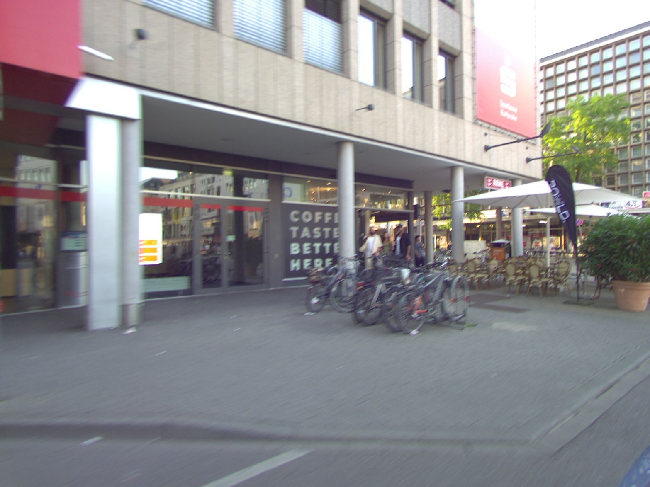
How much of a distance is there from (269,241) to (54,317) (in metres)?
5.84

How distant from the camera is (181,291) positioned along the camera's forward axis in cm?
1169

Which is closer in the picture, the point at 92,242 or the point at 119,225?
the point at 92,242

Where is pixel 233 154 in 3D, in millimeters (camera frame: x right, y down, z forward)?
(-2590, -2422, 11652)

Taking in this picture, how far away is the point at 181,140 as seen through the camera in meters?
10.4

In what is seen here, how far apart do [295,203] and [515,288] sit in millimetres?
6943

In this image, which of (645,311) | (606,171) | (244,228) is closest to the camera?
(645,311)

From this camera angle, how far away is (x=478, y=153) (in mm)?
13712

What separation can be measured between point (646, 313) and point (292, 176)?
379 inches

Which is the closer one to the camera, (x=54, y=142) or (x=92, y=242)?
(x=92, y=242)

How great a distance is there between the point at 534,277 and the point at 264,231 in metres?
7.51

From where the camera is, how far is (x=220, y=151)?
11.4 metres

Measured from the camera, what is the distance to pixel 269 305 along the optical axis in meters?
8.80

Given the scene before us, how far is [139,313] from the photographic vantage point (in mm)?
8051

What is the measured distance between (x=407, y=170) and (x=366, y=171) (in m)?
1.50

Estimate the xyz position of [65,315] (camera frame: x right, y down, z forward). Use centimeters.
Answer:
(-494, 132, 797)

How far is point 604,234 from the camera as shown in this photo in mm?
8353

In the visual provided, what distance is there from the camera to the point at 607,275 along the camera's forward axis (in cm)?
872

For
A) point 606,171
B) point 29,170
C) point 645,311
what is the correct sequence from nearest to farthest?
point 645,311, point 29,170, point 606,171

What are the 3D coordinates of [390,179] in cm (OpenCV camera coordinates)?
(255, -237, 1582)

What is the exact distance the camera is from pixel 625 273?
8490 millimetres

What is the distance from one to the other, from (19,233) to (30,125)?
2378 millimetres

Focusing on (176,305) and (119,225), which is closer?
(119,225)
